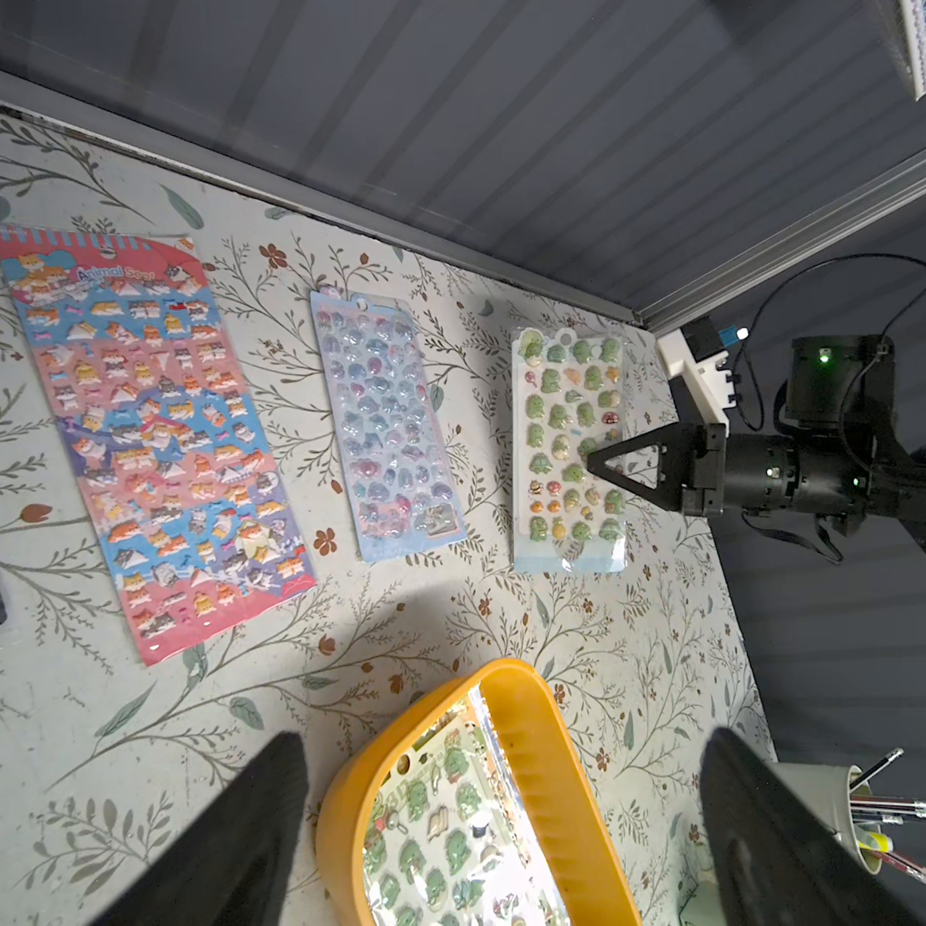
Along the approach direction, how far is the green sticker sheet at (569, 448) past the fingertips (centimetres)? No need to be exact. Say it as you would aloud. thirty-four centimetres
Check: the green sticker sheet at (569, 448) lies to the left of the end effector? no
